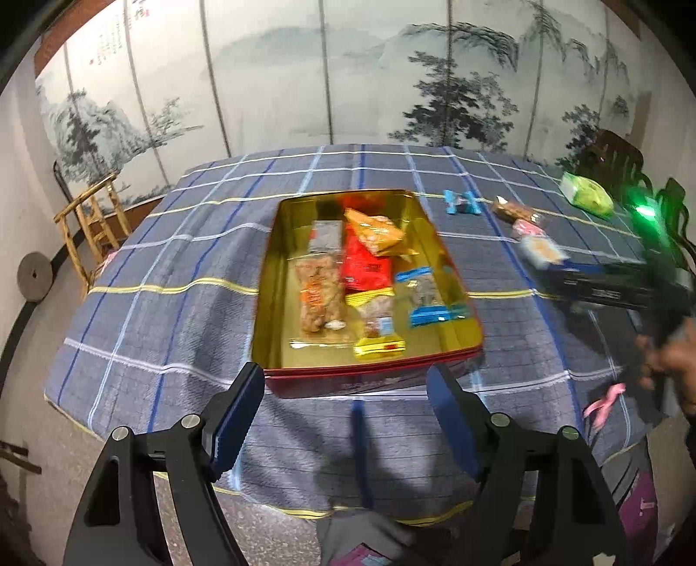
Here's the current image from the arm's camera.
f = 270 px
Question: At what distance from the camera does point [368, 82] appear?
Answer: The depth is 0.83m.

Question: Is point [444, 418] farther from the camera than point [415, 233], or is it the other way around?
Answer: Point [415, 233] is the farther one.

Question: From this vantage point, how far off is point [363, 146]?
Answer: The depth is 0.60m.

Question: How far does the camera sit from point [534, 474]?
Answer: The camera is 0.14m from point [534, 474].

